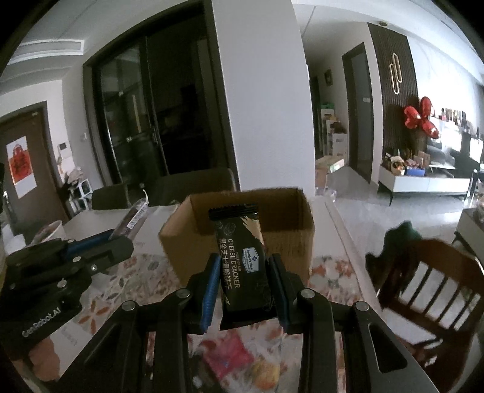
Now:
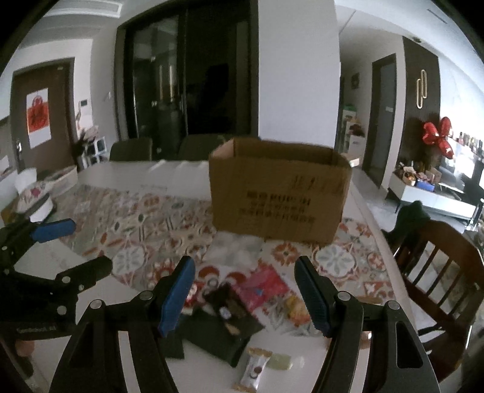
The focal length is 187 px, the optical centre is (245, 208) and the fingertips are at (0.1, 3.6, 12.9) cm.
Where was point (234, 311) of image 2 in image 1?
[205, 380]
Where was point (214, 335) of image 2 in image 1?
out of view
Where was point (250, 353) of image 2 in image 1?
out of view
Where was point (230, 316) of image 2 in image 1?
[201, 385]
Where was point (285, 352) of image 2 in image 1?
out of view
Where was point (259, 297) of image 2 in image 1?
[225, 368]
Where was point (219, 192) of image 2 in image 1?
[180, 266]
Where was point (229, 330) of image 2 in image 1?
out of view
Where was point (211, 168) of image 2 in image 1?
[165, 244]
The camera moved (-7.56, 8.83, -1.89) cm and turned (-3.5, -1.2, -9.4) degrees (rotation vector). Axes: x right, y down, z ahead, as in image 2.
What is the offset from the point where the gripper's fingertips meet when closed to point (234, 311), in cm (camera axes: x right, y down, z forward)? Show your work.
In image 1: (205, 380)
Lens distortion: too large to triangulate
Depth ≈ 20.5 cm
Right of the camera ≈ -1.3 cm
Down from the camera ≈ 12.6 cm
Offset = (right, down, depth) − fingertips = (-1.3, 12.6, 20.5) − (0.1, 3.6, 12.9) = (-1.4, 9.0, 7.6) cm
Would closing now pinch that exact spot? no
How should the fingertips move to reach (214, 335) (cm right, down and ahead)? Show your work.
In image 1: out of view, so can't triangulate
Depth ≈ 18.0 cm
Right of the camera ≈ -3.6 cm
Down from the camera ≈ 14.9 cm
Offset = (right, down, depth) − fingertips = (-3.6, 14.9, 18.0) − (0.1, 3.6, 12.9) = (-3.7, 11.3, 5.1) cm
Would closing now pinch that exact spot? no
